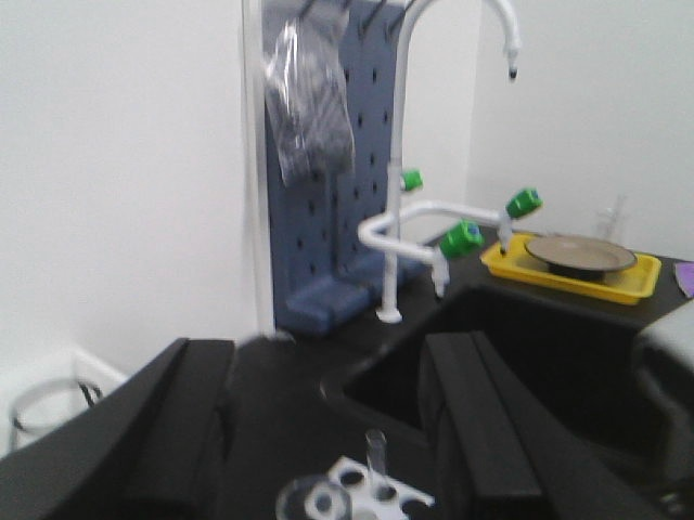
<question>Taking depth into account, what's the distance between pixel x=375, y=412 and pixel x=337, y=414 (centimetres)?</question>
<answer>5.3 cm</answer>
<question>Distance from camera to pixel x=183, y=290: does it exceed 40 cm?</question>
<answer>yep</answer>
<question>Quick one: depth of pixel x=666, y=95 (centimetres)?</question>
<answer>120.5 cm</answer>
